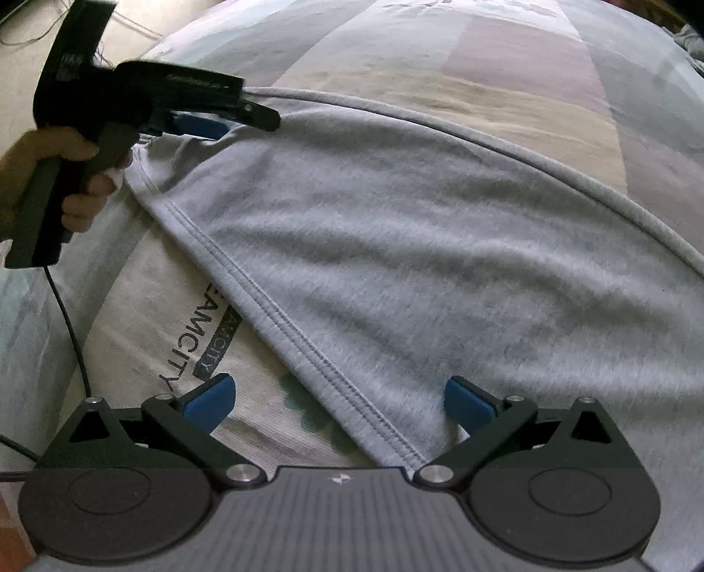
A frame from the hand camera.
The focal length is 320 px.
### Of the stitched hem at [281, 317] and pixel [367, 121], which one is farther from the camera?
Pixel [367, 121] is farther.

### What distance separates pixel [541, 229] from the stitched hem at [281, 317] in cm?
16.8 centimetres or so.

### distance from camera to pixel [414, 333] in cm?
Estimated at 17.0 centimetres.

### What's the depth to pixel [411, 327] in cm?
17.2 centimetres.

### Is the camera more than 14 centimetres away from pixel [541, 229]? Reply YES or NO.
YES.

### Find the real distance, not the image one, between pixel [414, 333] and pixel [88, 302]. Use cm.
approx 28.6 centimetres

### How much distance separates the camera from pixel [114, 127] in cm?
The depth is 15.1 centimetres.

